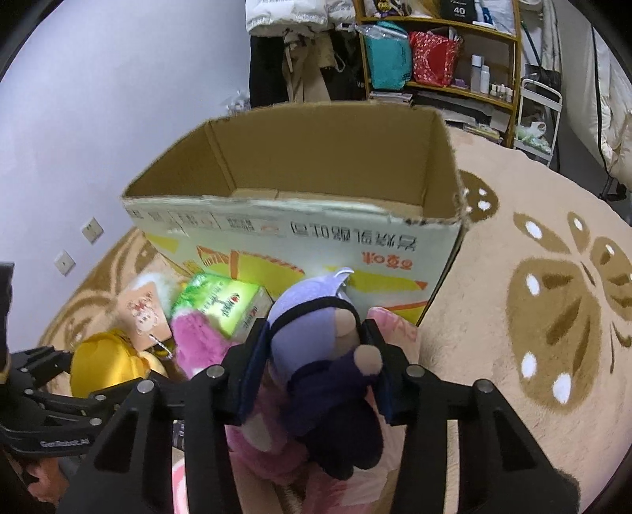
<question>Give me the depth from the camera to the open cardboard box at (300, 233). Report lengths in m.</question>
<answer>0.110</answer>
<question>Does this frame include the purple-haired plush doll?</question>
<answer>yes</answer>
